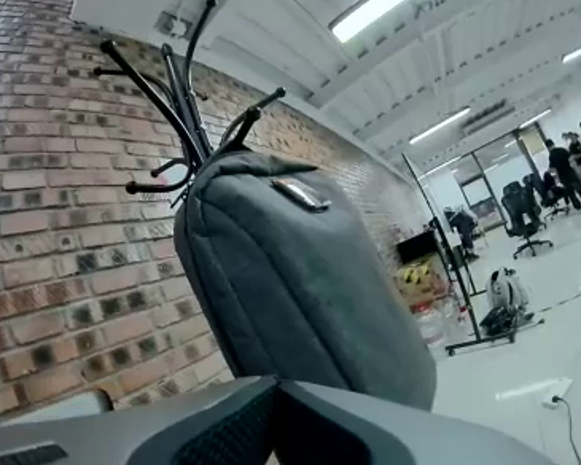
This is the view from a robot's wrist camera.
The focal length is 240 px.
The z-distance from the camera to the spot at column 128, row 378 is 42.1 cm.
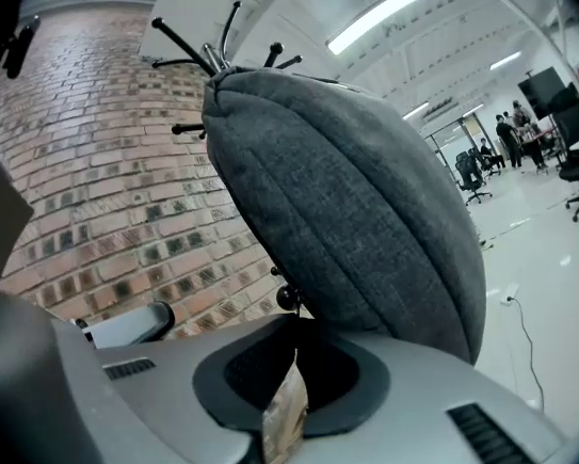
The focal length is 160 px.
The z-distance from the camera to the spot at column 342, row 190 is 9.1 cm.
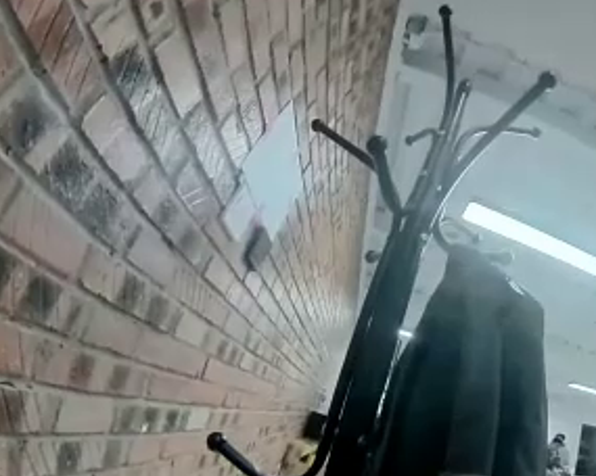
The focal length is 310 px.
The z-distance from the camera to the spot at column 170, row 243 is 52.8 cm.
